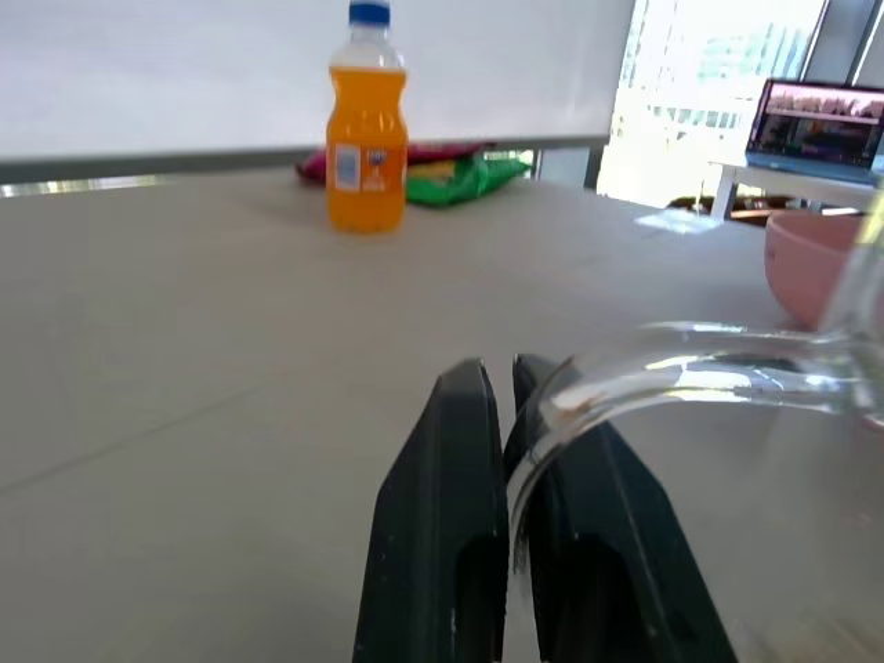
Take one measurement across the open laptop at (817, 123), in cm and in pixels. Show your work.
Physical size: about 20.2 cm
Edges: (811, 175), (822, 83)
Size in pixels = sqrt((822 - 811)^2 + (175 - 83)^2) = 93 px
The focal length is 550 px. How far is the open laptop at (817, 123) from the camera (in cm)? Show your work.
Distance from the camera = focal length * physical size / size in pixels = 550 * 20.2 / 93 = 119.5 cm
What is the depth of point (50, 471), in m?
0.167
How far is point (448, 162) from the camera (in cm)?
56.9
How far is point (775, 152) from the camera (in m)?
1.226
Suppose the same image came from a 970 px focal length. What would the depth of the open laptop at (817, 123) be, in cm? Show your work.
Distance from the camera = focal length * physical size / size in pixels = 970 * 20.2 / 93 = 210.7 cm
